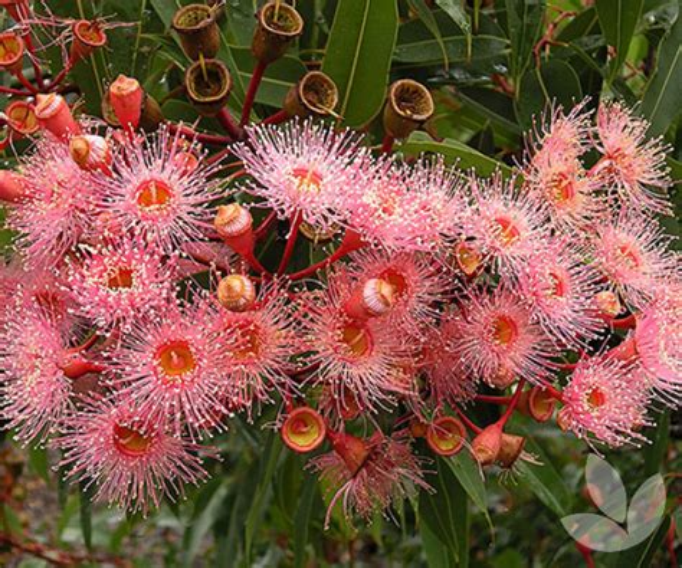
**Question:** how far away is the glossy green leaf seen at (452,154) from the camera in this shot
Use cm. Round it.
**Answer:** 44 centimetres.

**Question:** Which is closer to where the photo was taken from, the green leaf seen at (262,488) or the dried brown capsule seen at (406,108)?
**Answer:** The dried brown capsule.

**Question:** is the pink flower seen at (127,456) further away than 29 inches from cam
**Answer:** Nope.

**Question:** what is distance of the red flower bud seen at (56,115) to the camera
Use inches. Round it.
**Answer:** 16 inches.

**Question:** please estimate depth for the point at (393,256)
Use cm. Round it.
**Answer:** 41 centimetres.

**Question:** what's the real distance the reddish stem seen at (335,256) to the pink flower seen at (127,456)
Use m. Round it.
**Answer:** 0.08 metres.

